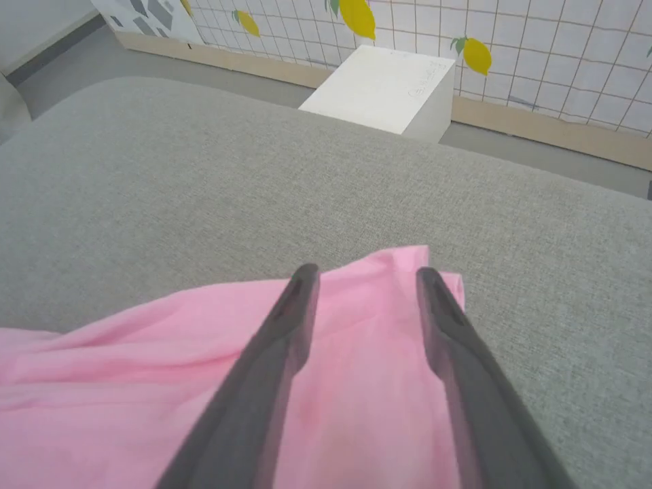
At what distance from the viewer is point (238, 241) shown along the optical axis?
187 mm

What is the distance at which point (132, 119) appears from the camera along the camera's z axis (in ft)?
0.982

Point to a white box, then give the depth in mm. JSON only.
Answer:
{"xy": [387, 87], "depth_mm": 586}

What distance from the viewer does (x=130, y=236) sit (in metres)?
0.210

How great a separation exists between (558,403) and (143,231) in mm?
226

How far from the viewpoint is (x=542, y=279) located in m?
0.138

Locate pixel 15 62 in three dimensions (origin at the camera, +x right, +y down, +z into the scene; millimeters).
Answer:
(-1217, -716, 1334)

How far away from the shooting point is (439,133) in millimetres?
652

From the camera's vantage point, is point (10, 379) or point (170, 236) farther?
point (170, 236)

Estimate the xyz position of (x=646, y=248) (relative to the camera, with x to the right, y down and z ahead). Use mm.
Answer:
(146, 2, 138)

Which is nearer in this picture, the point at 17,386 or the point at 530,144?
the point at 17,386

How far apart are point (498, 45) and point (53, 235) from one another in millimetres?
632

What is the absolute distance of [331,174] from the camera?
205 millimetres

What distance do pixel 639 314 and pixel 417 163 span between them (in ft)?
0.423

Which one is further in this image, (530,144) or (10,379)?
(530,144)

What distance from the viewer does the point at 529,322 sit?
129 millimetres

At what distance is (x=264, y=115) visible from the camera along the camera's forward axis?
26.1cm

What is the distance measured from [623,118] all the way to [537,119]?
0.128m
